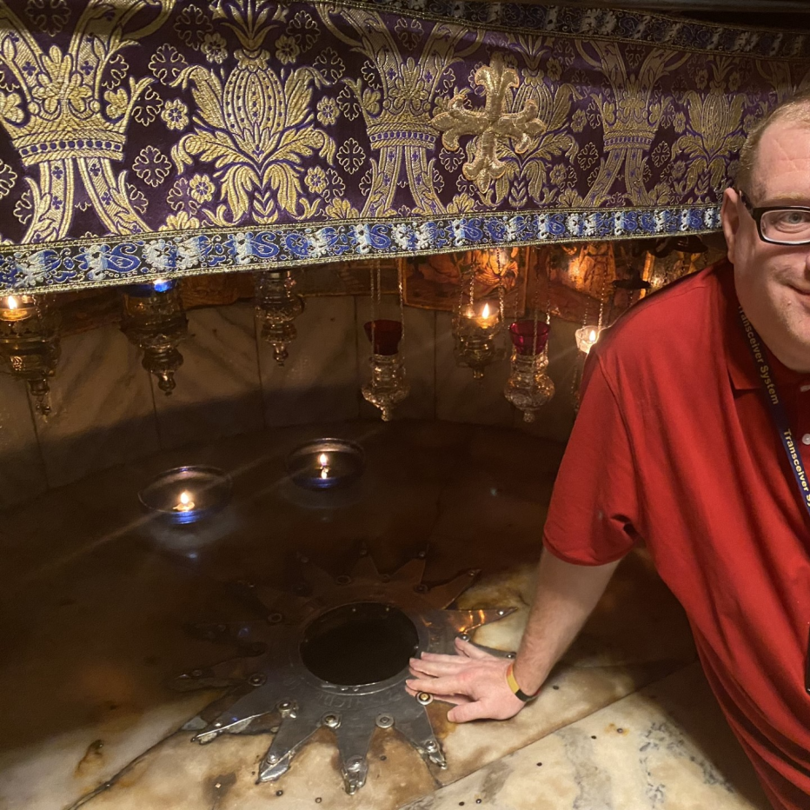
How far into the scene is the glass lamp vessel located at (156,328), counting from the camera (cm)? 111.8
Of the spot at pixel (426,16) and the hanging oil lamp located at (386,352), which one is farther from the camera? hanging oil lamp located at (386,352)
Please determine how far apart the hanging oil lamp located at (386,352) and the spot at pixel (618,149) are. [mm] 575
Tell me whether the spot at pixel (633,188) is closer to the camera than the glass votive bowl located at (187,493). yep
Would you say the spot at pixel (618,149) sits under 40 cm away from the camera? nope
